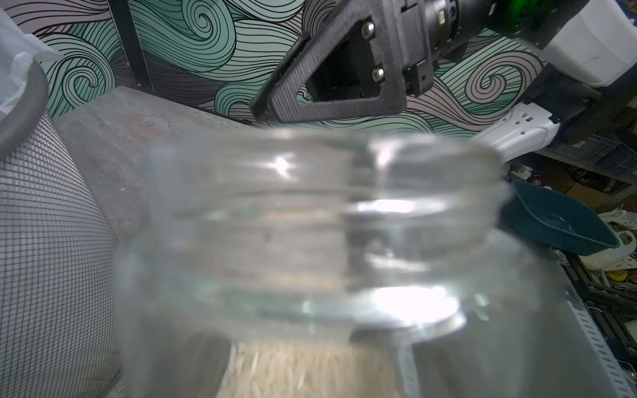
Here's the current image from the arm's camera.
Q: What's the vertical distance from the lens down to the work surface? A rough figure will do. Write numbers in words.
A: Thirty-seven centimetres
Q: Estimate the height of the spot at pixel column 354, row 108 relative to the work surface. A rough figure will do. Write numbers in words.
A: Thirty-one centimetres
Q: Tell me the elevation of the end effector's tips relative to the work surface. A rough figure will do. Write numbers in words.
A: Twenty-seven centimetres
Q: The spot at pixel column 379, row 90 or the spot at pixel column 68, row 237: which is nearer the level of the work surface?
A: The spot at pixel column 68, row 237
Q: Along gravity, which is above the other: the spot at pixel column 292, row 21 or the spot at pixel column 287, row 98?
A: The spot at pixel column 287, row 98
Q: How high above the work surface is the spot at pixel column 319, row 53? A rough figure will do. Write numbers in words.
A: Thirty-three centimetres
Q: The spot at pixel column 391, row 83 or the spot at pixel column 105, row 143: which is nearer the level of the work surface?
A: The spot at pixel column 105, row 143
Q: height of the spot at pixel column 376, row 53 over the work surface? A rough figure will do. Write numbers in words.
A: Thirty-four centimetres
